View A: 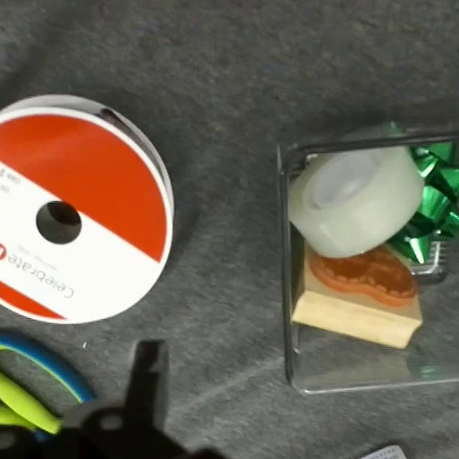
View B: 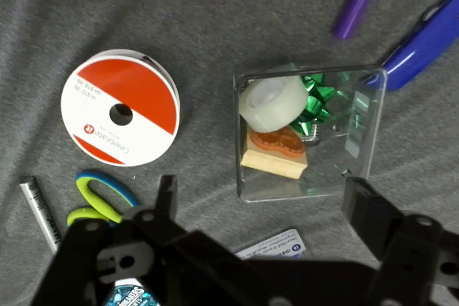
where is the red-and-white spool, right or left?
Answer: left
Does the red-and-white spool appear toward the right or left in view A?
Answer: left
